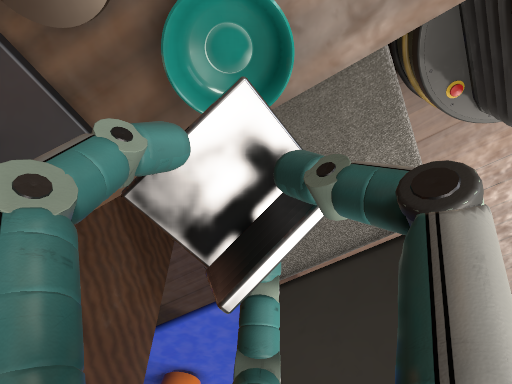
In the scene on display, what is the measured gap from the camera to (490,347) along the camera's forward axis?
48 mm

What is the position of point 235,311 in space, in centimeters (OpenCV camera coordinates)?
(-6.4, 37.1, 97.4)

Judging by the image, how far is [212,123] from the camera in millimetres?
131

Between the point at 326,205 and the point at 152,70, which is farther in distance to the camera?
the point at 152,70

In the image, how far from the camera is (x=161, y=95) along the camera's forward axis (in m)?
0.320

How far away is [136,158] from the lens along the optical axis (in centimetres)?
9.7

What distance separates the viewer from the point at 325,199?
100 millimetres

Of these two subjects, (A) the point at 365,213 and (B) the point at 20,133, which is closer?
(A) the point at 365,213

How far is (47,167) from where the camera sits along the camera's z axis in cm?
7.3

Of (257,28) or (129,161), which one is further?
(257,28)

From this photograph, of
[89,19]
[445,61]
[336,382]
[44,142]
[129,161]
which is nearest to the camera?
[129,161]

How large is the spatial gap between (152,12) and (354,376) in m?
0.687

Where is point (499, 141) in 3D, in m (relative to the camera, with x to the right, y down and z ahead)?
(0.958, -0.199, 1.234)

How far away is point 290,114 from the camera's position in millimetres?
614

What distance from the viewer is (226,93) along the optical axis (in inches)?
5.13

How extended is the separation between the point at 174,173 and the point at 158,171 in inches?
0.77

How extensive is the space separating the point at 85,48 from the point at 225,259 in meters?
0.270

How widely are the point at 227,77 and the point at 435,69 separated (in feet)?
2.403

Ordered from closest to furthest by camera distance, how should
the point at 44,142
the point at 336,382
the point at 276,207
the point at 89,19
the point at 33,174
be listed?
the point at 33,174, the point at 276,207, the point at 89,19, the point at 44,142, the point at 336,382

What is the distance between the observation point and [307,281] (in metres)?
0.838

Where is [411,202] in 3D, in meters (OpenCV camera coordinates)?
(0.036, 0.002, 0.074)

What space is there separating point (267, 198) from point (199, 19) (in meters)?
0.203

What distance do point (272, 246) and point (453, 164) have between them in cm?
6.4
